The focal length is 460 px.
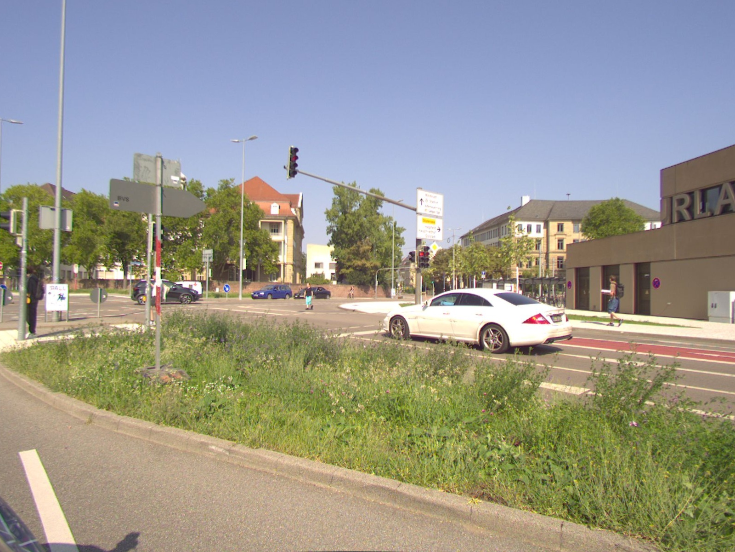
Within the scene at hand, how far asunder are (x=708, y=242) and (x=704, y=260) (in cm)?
82

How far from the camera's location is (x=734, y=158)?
20.1 metres

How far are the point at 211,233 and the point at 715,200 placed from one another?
203 feet

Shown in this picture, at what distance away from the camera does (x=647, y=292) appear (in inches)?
1009

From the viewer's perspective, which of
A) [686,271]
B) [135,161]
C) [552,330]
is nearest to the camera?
[135,161]

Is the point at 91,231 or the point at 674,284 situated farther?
the point at 91,231

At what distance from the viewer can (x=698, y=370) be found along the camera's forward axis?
330 inches

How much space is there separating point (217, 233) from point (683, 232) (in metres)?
61.6

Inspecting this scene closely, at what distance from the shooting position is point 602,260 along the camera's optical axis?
1147 inches

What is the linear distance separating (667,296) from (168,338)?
24.4 m

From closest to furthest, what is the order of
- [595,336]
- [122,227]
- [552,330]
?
[552,330] → [595,336] → [122,227]

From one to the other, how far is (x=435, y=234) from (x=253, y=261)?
57.9 metres

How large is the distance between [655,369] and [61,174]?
58.6 ft

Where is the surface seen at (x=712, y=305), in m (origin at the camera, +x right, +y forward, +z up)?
(15.08, 20.55, -1.27)

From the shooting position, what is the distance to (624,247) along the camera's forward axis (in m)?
27.2

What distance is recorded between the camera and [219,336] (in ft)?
26.8

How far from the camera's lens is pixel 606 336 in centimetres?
1391

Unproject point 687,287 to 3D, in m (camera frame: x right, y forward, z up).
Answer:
(15.37, 22.53, -0.54)

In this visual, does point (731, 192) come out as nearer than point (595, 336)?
No

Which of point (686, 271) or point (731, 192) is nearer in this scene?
point (731, 192)

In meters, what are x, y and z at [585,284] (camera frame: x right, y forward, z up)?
(14.95, 31.91, -0.58)

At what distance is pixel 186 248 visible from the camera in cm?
7150

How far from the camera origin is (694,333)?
14.8 metres
